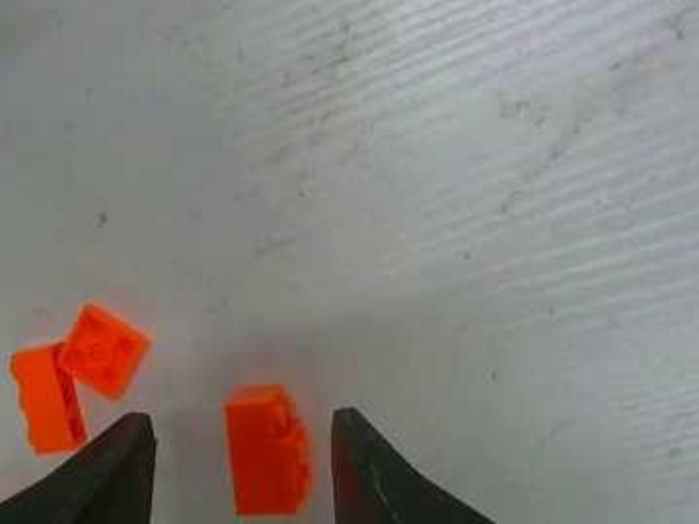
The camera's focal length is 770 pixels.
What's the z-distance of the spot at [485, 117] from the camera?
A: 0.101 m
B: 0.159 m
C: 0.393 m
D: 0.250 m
B
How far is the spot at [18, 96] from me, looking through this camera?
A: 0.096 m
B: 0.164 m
B
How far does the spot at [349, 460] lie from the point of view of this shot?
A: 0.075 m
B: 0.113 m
B
